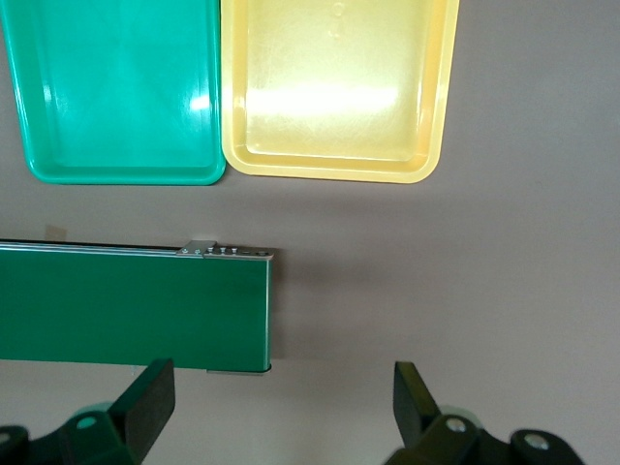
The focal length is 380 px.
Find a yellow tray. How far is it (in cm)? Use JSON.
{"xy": [334, 86], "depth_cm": 46.1}
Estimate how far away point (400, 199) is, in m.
0.493
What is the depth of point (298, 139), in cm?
47.8
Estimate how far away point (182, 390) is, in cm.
57.0
